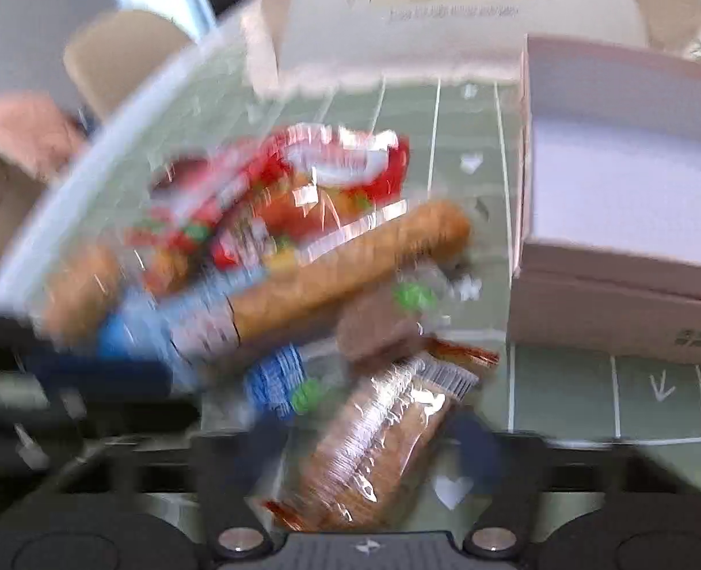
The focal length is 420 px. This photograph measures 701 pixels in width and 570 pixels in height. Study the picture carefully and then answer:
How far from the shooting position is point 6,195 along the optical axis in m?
0.745

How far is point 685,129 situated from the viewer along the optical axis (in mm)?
227

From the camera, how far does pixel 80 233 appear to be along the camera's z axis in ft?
1.107

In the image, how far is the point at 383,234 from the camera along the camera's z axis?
0.654 feet

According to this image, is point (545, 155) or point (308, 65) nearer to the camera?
point (545, 155)

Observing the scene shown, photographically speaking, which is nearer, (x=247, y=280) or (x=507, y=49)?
(x=247, y=280)

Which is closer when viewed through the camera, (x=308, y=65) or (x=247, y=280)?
(x=247, y=280)

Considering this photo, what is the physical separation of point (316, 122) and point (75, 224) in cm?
24.9

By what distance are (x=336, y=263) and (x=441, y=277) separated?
0.055 metres

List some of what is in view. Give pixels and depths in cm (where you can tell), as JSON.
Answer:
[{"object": "pink box", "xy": [650, 303], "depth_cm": 13.2}, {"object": "clear-wrapped biscuit bar", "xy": [369, 440]}]

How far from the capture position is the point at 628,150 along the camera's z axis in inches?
9.46

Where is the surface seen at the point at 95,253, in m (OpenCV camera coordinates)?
(-0.170, -0.023, 0.250)

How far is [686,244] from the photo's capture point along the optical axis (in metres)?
0.190

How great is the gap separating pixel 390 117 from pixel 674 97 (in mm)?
218

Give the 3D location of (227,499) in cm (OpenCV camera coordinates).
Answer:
(-2.1, 3.6, 6.5)

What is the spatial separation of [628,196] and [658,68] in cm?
10.1

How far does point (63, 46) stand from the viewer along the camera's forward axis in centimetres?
160.8

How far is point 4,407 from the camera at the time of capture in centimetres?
7.9
